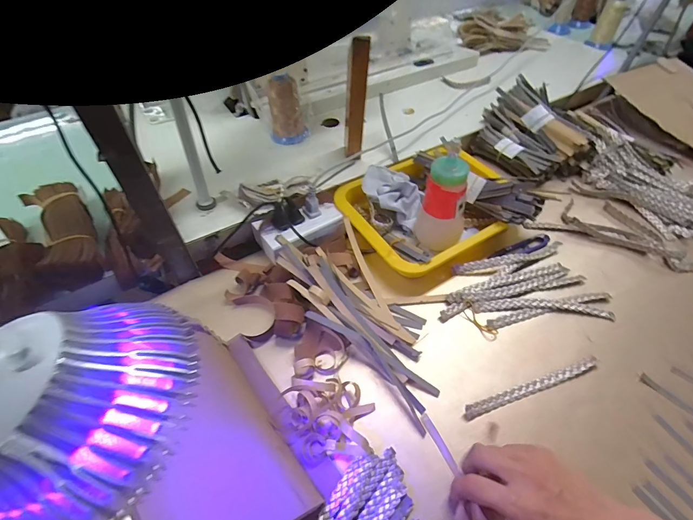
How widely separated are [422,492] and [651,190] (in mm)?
564

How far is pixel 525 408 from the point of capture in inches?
14.59

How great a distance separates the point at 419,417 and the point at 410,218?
274 mm

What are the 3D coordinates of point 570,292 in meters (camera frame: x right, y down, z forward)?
(0.294, 0.042, 0.471)

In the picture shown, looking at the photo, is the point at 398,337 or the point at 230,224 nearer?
the point at 398,337

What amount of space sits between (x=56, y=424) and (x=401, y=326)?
36.3 cm

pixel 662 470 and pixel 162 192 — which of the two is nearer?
pixel 662 470

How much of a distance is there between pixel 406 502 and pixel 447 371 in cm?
13.8

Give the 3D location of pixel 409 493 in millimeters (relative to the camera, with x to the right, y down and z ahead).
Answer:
(58, 214, 329)

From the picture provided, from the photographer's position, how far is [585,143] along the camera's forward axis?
1.969ft

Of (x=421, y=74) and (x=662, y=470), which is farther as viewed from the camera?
(x=421, y=74)

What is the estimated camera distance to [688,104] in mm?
740

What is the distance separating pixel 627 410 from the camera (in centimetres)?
37.3

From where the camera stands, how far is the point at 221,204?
0.533 m

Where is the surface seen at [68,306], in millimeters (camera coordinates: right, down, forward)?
(-328, 55, 423)

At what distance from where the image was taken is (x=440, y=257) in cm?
46.6

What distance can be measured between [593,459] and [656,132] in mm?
672

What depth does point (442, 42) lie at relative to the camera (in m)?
0.867

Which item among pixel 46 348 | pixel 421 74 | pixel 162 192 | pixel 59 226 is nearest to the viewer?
pixel 46 348

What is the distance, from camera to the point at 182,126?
1.459ft

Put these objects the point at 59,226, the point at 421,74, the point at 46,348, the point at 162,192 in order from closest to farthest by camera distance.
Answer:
the point at 46,348
the point at 59,226
the point at 162,192
the point at 421,74

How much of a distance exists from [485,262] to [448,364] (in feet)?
0.523

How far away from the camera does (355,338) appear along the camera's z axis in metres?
0.407
